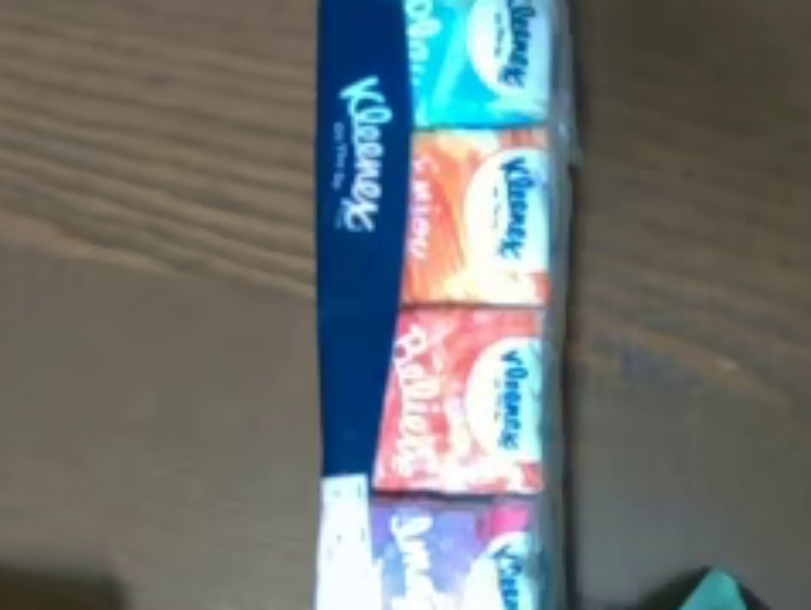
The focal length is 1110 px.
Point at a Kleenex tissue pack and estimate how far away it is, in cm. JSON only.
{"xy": [441, 49], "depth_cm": 32.7}
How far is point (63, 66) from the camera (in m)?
0.398
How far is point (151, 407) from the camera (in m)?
0.394
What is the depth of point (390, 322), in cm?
32.8
